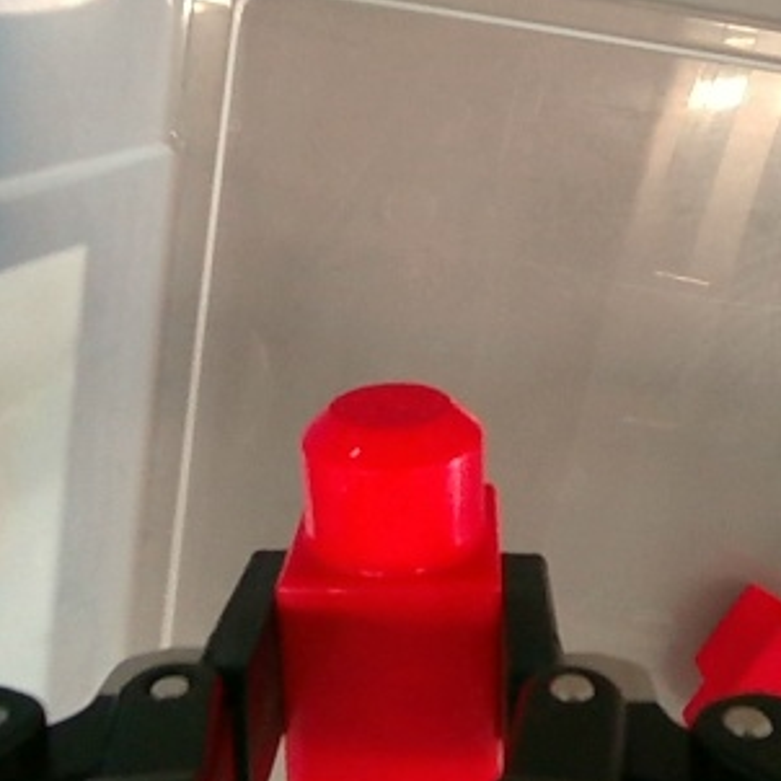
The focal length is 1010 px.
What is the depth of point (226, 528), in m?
0.36
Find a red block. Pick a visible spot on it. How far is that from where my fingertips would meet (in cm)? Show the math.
Where the fingertips would meet: pixel (395, 651), depth ≈ 16.4 cm
Red block: pixel (389, 619), depth ≈ 13.7 cm
Forward = object depth − fingertip depth = 13.7 − 16.4 = -2.7 cm
Right of the fingertips ≈ 0.1 cm
Down from the fingertips ≈ -1.5 cm
Straight-line distance = √(forward² + right² + down²) = √((-2.7)² + 0.1² + (-1.5)²) = 3.1 cm
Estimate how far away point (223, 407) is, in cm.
34.9
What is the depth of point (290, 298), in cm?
34.3
